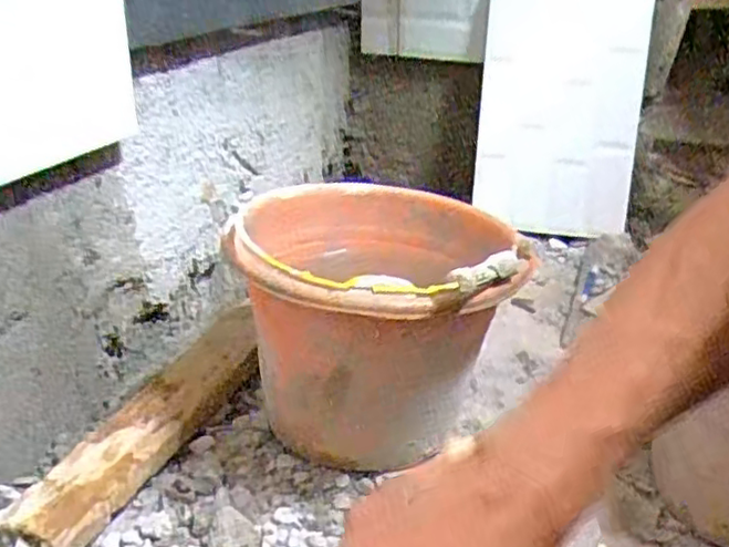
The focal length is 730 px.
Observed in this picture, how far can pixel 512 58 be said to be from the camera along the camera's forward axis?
1.19m

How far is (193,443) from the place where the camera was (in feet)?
2.21

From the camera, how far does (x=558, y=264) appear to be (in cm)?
115.2

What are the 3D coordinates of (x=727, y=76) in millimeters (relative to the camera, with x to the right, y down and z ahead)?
(824, -446, 1602)

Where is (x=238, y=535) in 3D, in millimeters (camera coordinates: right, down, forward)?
(-101, 210, 588)

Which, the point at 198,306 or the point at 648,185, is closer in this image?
the point at 198,306

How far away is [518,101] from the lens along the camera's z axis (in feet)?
4.13

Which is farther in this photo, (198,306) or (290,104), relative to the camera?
(290,104)

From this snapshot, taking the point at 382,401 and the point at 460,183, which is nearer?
the point at 382,401

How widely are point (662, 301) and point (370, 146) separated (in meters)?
1.16

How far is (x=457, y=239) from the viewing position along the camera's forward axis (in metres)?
0.78

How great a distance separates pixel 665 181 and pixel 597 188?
0.21 meters

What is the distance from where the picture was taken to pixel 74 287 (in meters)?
0.68

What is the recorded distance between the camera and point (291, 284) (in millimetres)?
526

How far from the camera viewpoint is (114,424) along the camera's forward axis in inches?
25.61

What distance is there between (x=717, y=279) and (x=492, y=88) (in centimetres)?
94.3

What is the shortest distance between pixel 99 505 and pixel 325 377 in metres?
0.20

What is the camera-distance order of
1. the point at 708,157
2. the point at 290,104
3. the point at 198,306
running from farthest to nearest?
the point at 708,157 → the point at 290,104 → the point at 198,306

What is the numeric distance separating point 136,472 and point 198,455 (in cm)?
7.6

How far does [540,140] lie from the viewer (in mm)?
1310

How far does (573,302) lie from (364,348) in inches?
22.39

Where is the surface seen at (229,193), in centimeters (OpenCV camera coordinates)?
(-17.7, -10.5, 96.6)

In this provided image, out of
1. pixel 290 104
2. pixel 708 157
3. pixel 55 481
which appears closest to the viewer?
pixel 55 481
